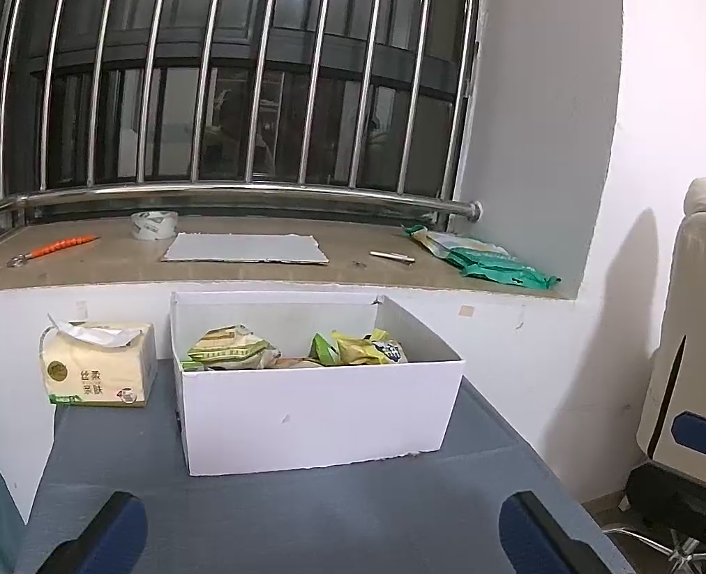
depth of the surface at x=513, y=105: 0.99 metres
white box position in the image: x=321, y=418
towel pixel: not visible
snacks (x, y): x=241, y=349
